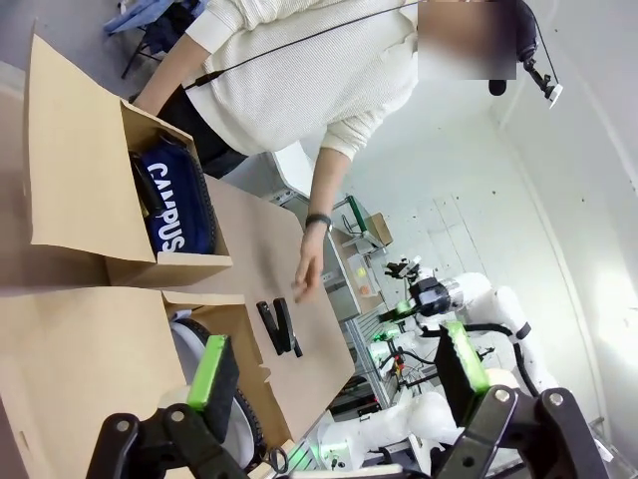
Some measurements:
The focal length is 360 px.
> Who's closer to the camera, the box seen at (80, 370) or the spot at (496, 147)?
the box seen at (80, 370)
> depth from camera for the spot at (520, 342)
approximately 0.79 metres
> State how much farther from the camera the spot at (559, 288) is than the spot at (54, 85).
approximately 2.80 metres
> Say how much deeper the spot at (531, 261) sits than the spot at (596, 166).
approximately 1.01 metres
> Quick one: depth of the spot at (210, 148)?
approximately 0.84 metres
